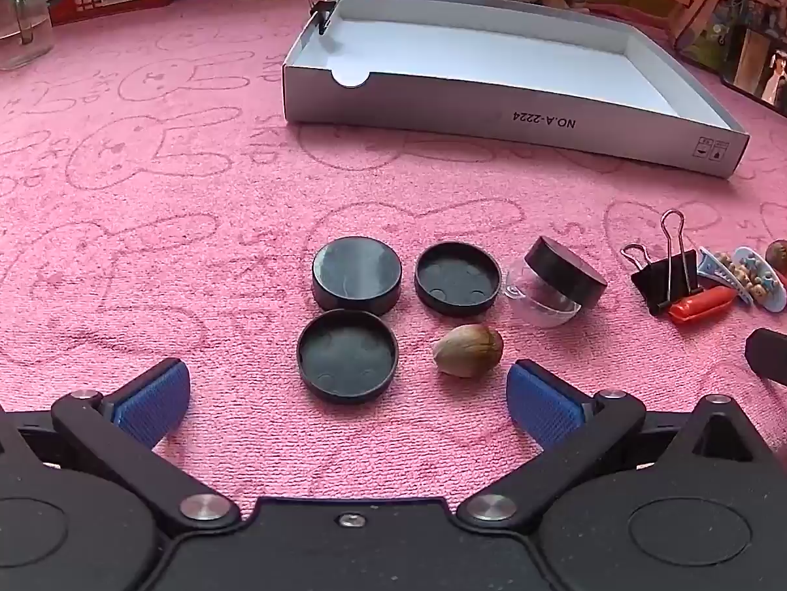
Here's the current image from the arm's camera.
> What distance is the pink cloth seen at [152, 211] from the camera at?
22.0cm
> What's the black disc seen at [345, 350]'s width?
3.3cm
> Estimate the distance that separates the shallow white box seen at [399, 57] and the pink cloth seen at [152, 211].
23.2cm
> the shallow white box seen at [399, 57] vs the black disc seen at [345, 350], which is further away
the shallow white box
